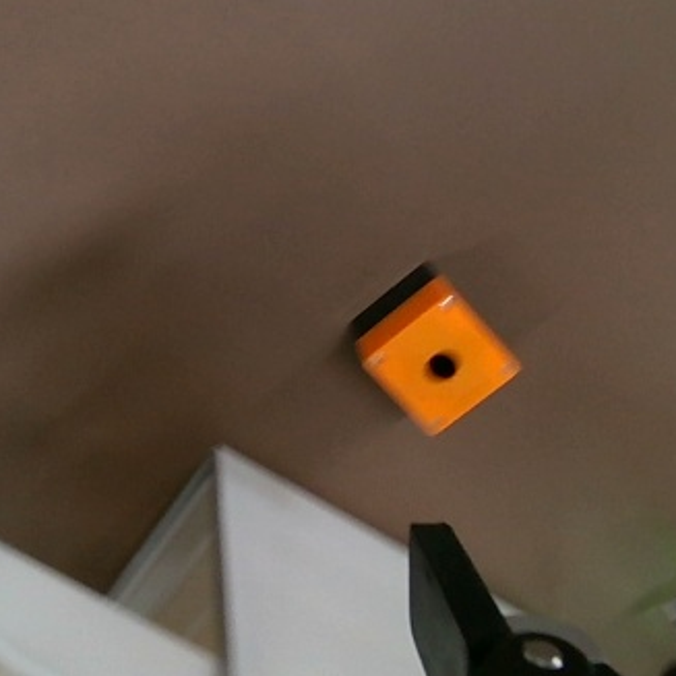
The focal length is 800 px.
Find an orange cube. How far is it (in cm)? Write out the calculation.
Location: (426, 348)
Edge pixels: (382, 297), (476, 405)
Size in pixels = √((476 − 382)² + (405 − 297)²) = 143 px
Real size ≈ 9.9 cm
Distance = focal length × real size / size in pixels = 800 × 9.9 / 143 = 55.4 cm
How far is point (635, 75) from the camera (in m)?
0.533
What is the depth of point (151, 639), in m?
0.408
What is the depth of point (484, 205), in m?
0.563
